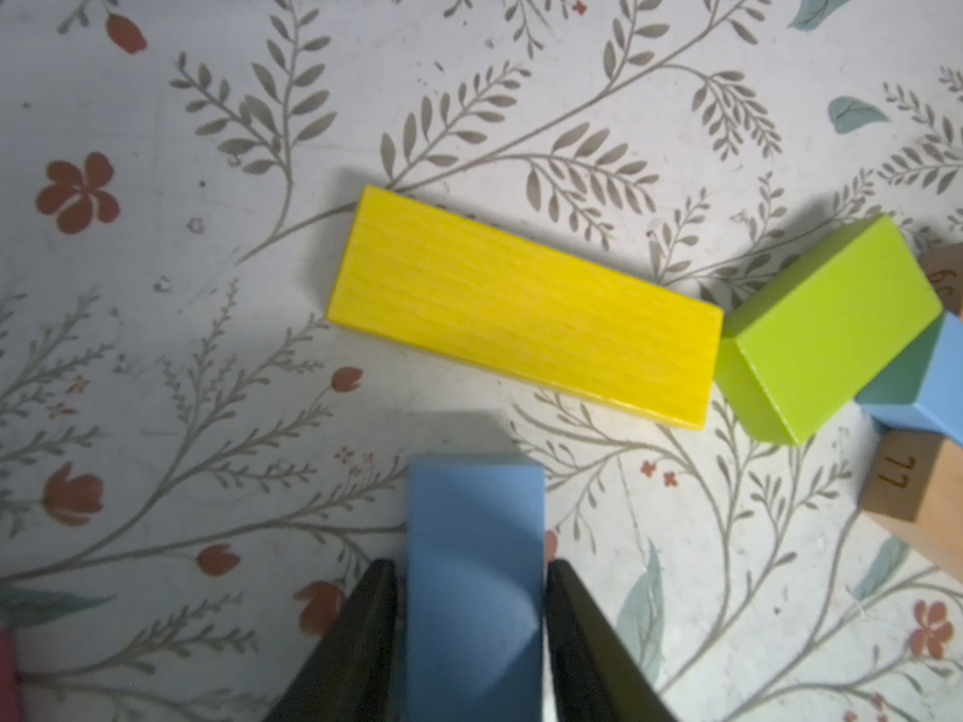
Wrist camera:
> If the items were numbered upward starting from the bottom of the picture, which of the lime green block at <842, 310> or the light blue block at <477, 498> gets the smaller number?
the light blue block
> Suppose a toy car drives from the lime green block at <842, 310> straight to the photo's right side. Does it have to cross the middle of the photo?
no
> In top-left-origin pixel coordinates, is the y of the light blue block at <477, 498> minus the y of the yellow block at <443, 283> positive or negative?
positive
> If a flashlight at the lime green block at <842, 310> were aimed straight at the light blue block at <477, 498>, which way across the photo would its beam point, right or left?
left
